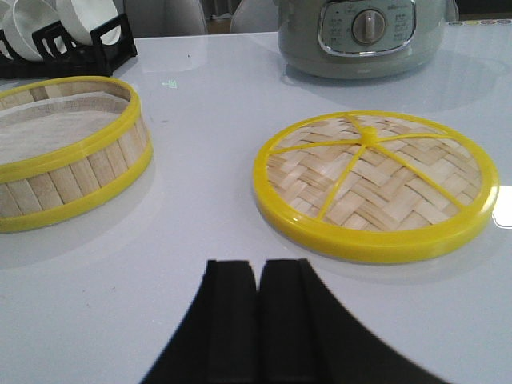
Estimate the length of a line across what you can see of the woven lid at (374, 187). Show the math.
Physical span ≈ 20.2 cm
Edge pixels: (255, 187), (498, 187)
Span in the image = 498 - 255 = 243 px
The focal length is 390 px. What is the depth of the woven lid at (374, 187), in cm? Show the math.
Depth = focal length · physical span / span in the image = 390 · 20.2 / 243 = 32.4 cm
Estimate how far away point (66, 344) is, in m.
0.268
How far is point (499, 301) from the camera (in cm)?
26.3
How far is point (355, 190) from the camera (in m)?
0.323
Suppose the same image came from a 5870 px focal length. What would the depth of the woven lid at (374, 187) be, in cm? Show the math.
Depth = focal length · physical span / span in the image = 5870 · 20.2 / 243 = 488.0 cm
